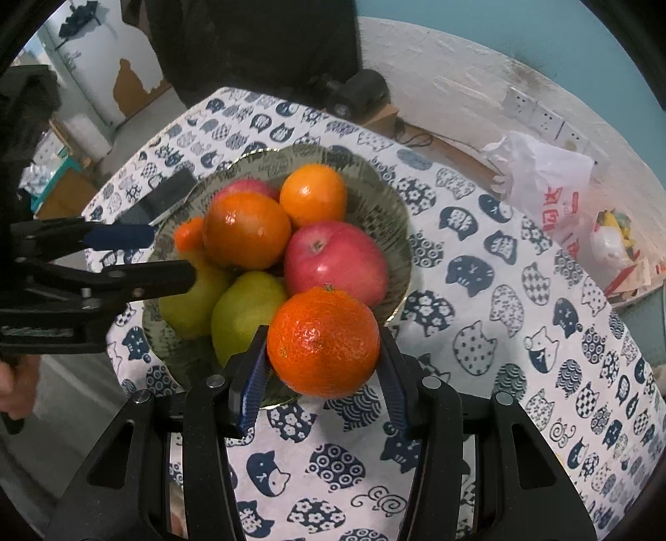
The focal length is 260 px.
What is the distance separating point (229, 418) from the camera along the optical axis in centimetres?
6.1

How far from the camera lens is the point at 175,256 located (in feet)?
0.773

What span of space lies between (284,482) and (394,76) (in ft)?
3.173

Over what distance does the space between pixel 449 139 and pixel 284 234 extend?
2.587 ft

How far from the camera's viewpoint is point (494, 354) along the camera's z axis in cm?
15.7

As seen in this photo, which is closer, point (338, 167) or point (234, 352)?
point (234, 352)

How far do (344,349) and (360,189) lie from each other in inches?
6.75

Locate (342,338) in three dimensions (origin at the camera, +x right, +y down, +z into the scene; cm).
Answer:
(0.7, 2.4, 8.7)

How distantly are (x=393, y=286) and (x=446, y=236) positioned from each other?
93 mm

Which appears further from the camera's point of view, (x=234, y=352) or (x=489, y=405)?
(x=234, y=352)

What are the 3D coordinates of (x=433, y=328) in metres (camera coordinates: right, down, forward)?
(0.081, 0.043, 0.171)

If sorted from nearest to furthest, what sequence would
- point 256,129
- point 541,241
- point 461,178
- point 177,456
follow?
point 177,456
point 541,241
point 461,178
point 256,129

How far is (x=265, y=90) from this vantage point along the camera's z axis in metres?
0.565

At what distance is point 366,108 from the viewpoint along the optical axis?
657 millimetres

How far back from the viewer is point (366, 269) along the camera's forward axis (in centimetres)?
15.6

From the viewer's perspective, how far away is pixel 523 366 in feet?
0.499

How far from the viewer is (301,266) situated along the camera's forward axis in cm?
16.1
